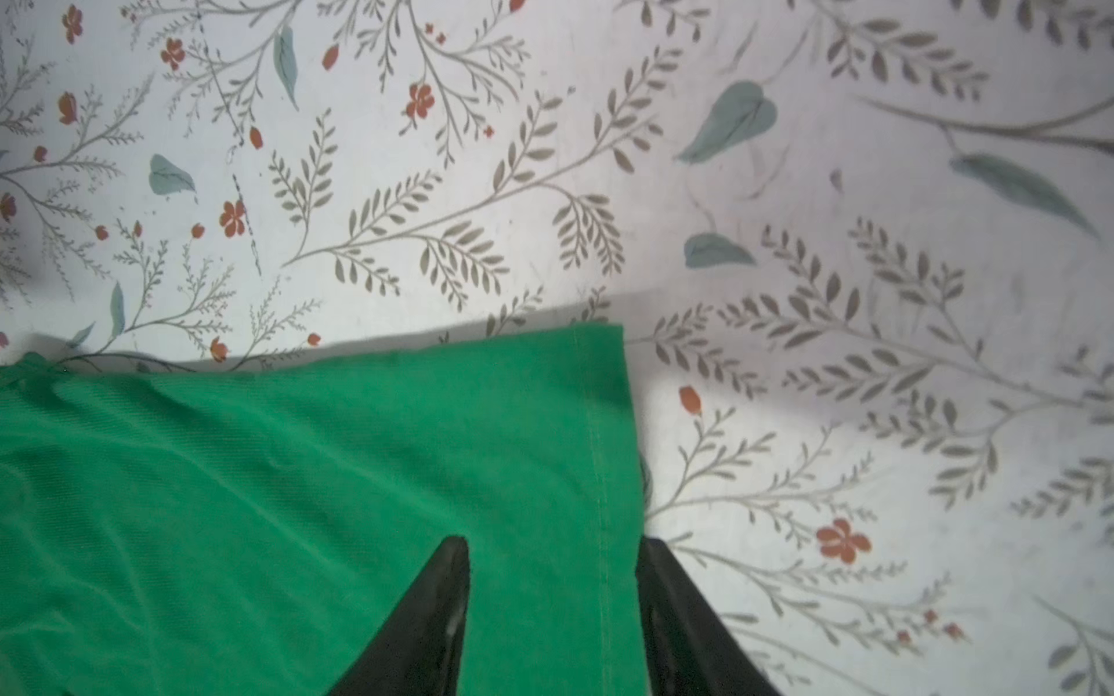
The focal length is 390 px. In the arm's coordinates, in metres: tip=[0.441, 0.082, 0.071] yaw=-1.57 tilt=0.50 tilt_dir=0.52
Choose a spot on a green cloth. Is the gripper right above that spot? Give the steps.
Green cloth: pixel (226, 515)
Going straight down, the gripper lands at: (586, 478)
Error right in the picture ≈ -0.181 m
Error up in the picture ≈ -0.036 m
Picture right, in the arm's axes = (cos(yaw), sin(yaw)) = (cos(-1.57), sin(-1.57)) = (0.001, -1.000)
Picture up, in the arm's axes = (-sin(yaw), cos(yaw)) = (1.000, 0.001)
Move = error right * picture right + error up * picture up = -0.181 * (0.001, -1.000) + (-0.036) * (1.000, 0.001) = (-0.036, 0.181) m
Target = tip + move = (0.441, 0.082) + (-0.036, 0.181) = (0.405, 0.263) m
Distance to move = sqrt((-0.036)^2 + 0.181^2) = 0.185 m
Lined up (within 0.02 m)? 0.185 >= 0.02, so no
